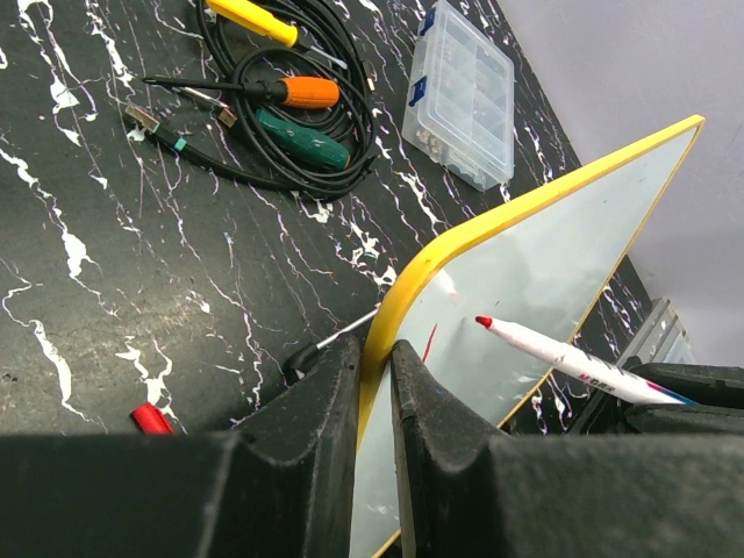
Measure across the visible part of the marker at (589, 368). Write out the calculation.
Real span ~ 7.5 cm
Opposite edges: (476, 317), (666, 404)
Apparent span = sqrt((666 - 476)**2 + (404 - 317)**2) = 209 px
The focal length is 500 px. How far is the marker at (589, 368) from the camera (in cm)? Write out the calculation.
Distance = focal length * real span / apparent span = 500 * 7.5 / 209 = 17.9 cm
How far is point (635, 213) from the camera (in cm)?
31.0
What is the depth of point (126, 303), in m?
0.309
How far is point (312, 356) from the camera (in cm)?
36.5
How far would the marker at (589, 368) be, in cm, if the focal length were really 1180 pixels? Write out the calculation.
Distance = focal length * real span / apparent span = 1180 * 7.5 / 209 = 42.3 cm
